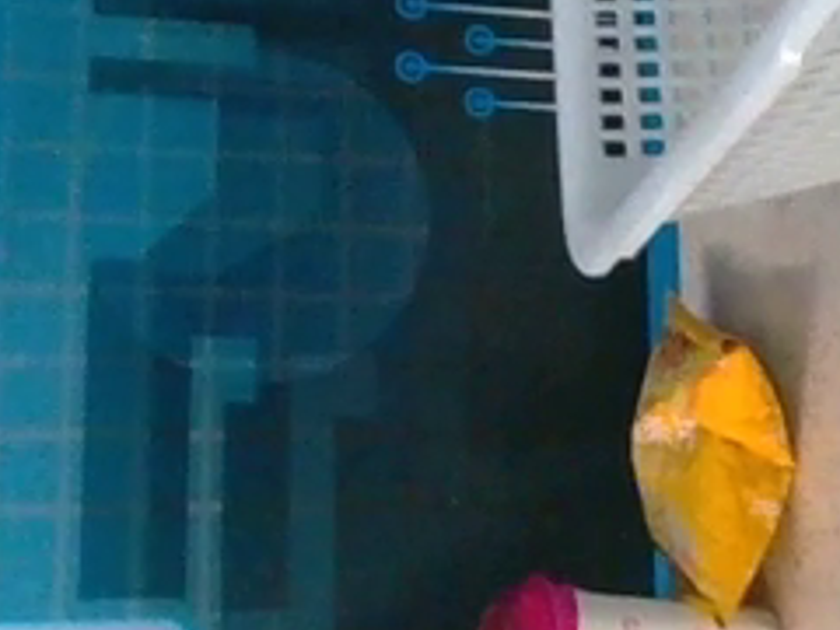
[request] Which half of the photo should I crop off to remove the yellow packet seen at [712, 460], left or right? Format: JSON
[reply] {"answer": "right"}
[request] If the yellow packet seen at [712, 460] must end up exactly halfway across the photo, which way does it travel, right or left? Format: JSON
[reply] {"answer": "left"}
